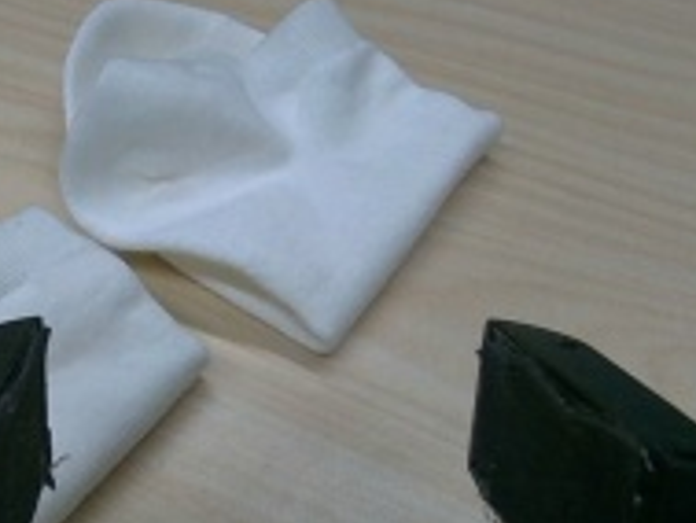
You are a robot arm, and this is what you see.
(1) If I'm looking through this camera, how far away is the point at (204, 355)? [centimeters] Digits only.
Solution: 15.8
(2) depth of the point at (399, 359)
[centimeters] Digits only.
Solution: 17.5
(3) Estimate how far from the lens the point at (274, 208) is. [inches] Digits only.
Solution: 7.0
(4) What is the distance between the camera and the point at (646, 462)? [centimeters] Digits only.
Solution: 7.3
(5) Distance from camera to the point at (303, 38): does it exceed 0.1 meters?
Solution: Yes
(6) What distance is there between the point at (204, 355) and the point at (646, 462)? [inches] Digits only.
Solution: 4.0
